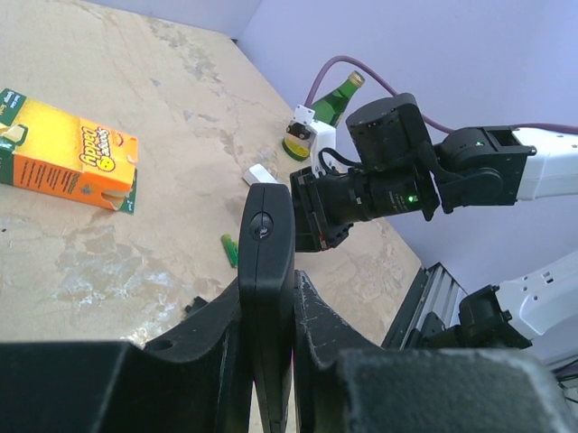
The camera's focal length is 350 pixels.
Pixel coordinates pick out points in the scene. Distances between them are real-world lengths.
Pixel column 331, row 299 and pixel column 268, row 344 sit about 414 millimeters from each other.
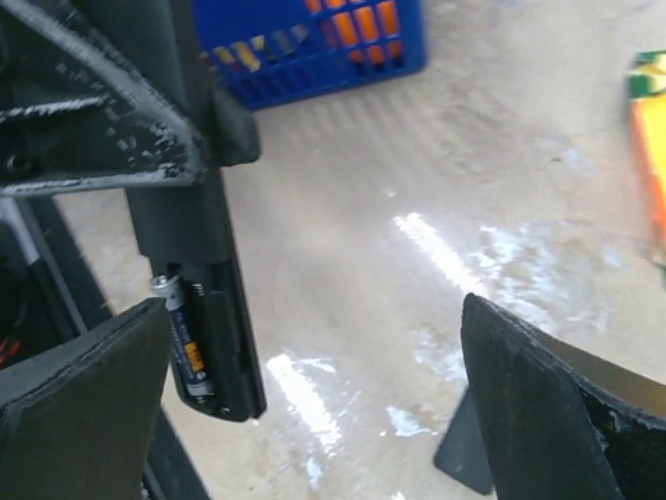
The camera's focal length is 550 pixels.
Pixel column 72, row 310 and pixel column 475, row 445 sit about 356 millimeters from each other.
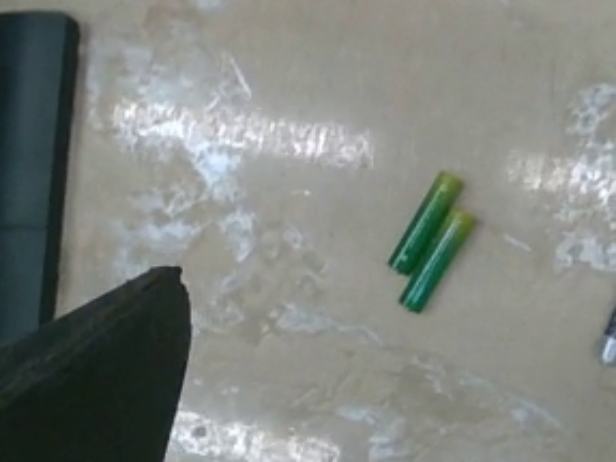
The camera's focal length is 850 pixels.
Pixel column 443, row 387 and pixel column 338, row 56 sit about 140 millimeters from each other.
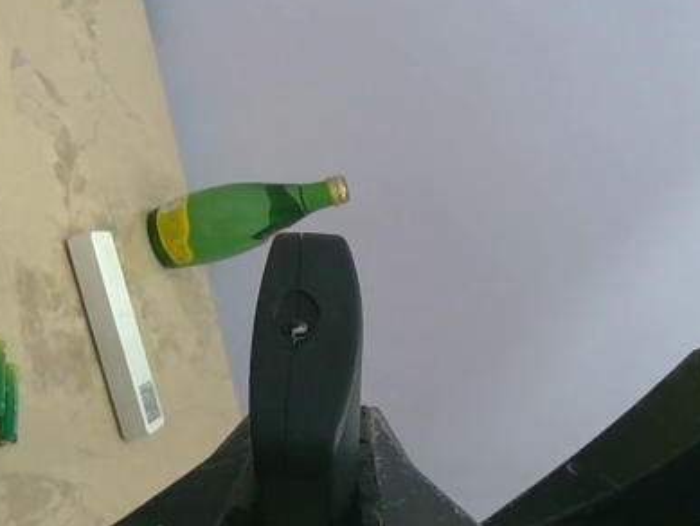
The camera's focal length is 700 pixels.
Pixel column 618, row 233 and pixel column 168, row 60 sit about 580 millimeters from each other.
